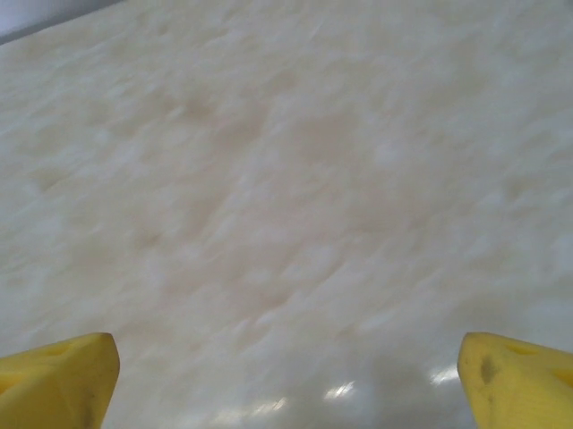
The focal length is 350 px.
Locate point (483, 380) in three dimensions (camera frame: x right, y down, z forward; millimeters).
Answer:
(47, 39, 84)

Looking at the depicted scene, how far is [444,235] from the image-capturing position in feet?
0.780

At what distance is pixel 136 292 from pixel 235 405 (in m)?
0.114

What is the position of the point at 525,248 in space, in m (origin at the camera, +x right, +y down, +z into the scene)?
(0.153, 0.020, 0.223)

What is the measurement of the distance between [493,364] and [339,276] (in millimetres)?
162

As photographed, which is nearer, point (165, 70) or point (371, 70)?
point (371, 70)

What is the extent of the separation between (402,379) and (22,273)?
12.39 inches

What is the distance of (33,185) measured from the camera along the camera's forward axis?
1.119ft

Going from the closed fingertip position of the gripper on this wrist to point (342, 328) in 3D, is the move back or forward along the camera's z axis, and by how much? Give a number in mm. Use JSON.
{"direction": "forward", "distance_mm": 134}

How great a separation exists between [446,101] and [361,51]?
9.3 cm

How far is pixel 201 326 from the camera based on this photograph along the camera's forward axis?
248mm

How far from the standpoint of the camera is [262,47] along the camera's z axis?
350 millimetres

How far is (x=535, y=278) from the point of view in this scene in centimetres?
21.5

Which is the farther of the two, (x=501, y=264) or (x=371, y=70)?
(x=371, y=70)

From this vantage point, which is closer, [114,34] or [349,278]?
[349,278]

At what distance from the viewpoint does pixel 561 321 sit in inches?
8.00

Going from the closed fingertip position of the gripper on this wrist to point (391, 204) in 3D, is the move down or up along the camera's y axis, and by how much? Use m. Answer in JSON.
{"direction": "up", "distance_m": 0.046}

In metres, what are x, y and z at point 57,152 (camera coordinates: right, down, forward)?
(-0.231, -0.067, 0.352)

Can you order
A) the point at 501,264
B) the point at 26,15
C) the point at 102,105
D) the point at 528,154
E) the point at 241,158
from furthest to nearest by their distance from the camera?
the point at 26,15
the point at 102,105
the point at 241,158
the point at 528,154
the point at 501,264

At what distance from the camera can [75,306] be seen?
277 mm

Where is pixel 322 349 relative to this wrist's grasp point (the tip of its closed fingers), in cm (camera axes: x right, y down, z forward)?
(2.2, 4.9, 13.2)

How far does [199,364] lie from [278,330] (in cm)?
5.9

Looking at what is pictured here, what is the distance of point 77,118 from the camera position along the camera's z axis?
1.203 feet

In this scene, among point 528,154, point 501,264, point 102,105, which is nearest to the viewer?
point 501,264

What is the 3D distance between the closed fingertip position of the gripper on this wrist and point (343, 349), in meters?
0.142

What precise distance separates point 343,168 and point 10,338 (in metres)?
0.297

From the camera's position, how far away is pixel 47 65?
41.7cm
